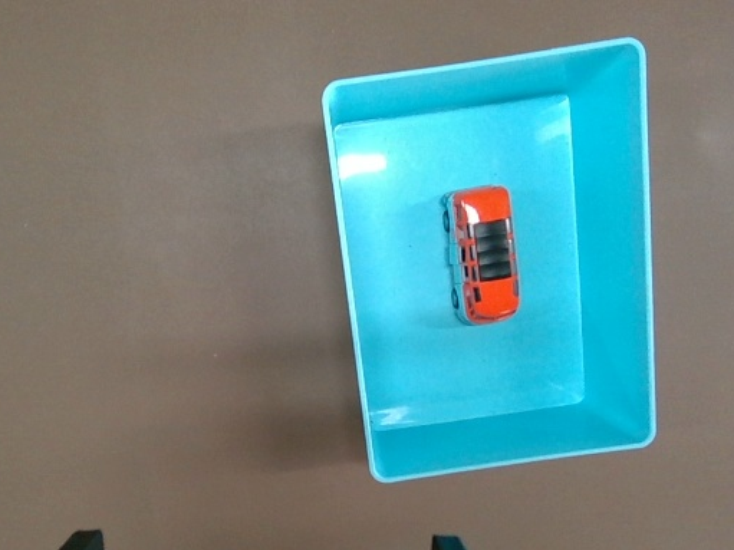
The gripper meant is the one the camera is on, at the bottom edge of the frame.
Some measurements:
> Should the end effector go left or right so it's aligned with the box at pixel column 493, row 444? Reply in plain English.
In this image, the box sits on the gripper's right.
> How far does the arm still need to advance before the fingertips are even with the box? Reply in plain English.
Ignoring sideways offset, the box is ahead of the fingertips along the gripper's axis by 0.335m.
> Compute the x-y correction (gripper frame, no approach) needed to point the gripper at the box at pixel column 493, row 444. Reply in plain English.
The in-plane displacement from the gripper axis to the box at pixel column 493, row 444 amounts to 0.182m right and 0.069m down.
